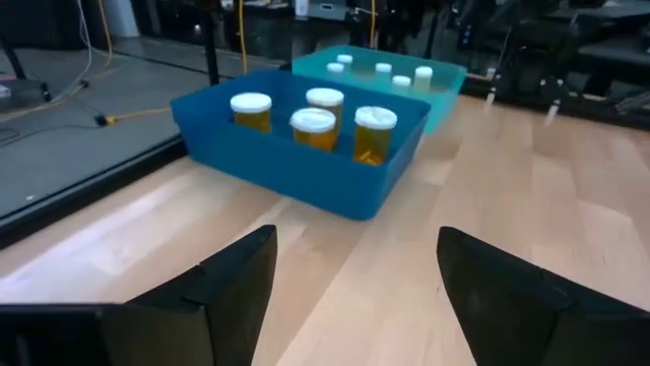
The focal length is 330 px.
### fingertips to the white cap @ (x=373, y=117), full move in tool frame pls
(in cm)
3.7 to the right / 0.4 up / 26.1 forward

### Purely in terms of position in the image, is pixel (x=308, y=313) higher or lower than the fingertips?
lower

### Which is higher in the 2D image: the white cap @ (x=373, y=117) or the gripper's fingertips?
the white cap @ (x=373, y=117)

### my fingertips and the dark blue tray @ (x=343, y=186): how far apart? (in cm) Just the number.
18.7

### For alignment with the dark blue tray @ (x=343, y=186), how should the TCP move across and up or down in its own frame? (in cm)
0.3 to the right / 4.6 down

